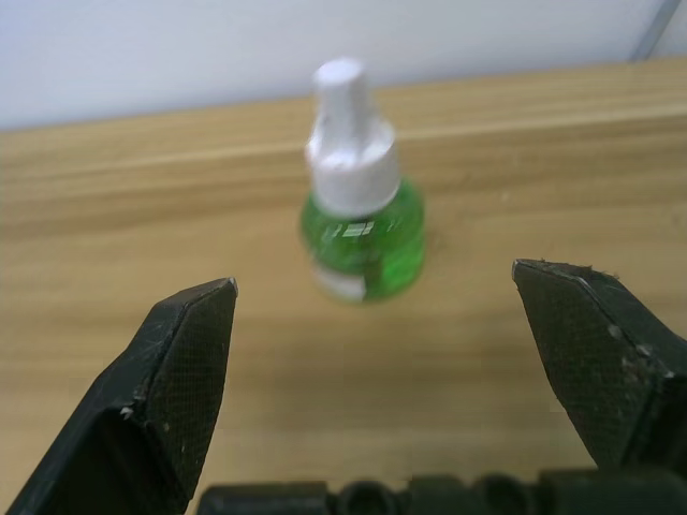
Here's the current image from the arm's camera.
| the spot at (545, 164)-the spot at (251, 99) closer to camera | spot at (545, 164) |
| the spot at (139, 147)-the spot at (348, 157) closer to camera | spot at (348, 157) |
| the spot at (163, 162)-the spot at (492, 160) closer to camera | spot at (492, 160) |
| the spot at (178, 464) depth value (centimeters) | 6.7 |
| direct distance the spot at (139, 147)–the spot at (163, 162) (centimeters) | 2.9 |
